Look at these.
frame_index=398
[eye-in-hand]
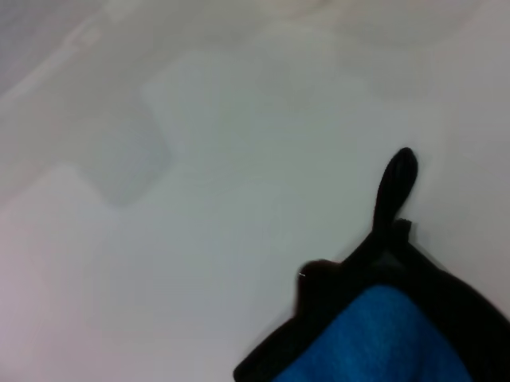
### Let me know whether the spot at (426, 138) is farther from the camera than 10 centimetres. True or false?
true

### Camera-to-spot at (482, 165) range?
21.1 centimetres

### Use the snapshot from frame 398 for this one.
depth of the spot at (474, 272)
19.9 centimetres

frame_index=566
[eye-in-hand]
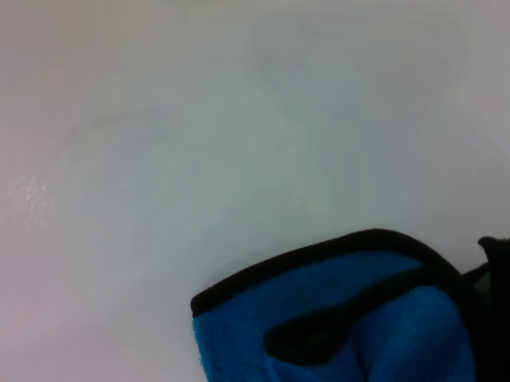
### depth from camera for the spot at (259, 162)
22.5 centimetres

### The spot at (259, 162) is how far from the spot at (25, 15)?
16.0 centimetres

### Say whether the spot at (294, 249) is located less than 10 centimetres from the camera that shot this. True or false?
false

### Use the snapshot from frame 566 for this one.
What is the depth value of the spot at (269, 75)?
24.0 centimetres

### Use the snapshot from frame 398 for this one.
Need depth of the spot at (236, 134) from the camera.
26.2 centimetres

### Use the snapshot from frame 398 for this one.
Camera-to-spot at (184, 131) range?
27.4 centimetres

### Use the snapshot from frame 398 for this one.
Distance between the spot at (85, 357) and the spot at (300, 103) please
17.4 centimetres

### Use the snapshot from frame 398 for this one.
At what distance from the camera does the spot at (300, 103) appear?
25.3 centimetres

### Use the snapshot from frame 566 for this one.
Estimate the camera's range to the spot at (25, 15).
26.9 centimetres

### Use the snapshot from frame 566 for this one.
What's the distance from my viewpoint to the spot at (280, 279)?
20.4 centimetres

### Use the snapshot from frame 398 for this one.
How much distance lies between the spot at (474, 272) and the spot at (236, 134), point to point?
13.5 centimetres

